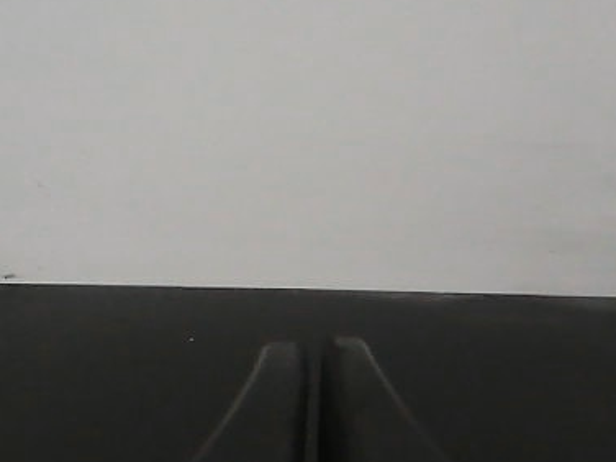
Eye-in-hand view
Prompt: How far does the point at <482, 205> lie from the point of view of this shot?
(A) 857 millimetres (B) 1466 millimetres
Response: (A) 857 millimetres

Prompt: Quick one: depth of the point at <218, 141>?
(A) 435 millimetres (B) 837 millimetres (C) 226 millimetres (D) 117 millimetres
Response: (B) 837 millimetres

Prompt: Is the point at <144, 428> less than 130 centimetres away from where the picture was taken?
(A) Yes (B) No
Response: (A) Yes

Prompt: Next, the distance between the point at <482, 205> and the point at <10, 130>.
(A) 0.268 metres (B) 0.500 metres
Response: (B) 0.500 metres

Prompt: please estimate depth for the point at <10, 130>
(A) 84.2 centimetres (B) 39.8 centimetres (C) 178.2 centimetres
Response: (A) 84.2 centimetres

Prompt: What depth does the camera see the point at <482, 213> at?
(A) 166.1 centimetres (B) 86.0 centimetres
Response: (B) 86.0 centimetres

